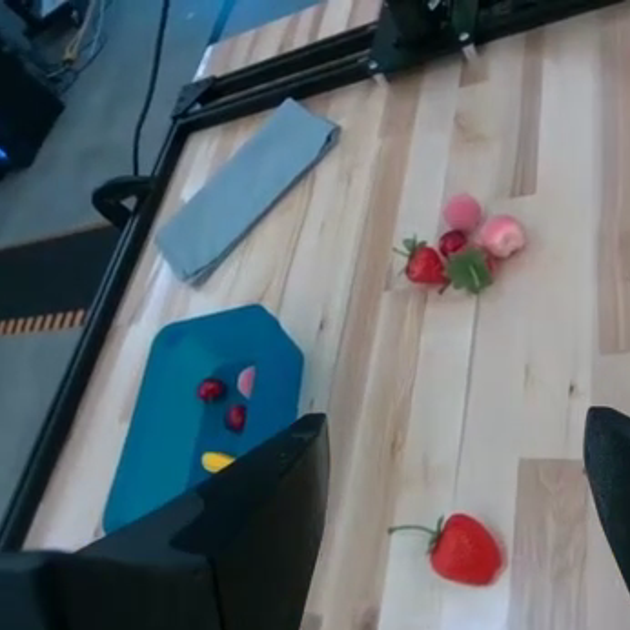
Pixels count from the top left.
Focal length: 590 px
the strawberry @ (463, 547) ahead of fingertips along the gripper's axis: 7.8 inches
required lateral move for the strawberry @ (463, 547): right
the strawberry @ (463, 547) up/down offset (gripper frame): down 7.5 inches
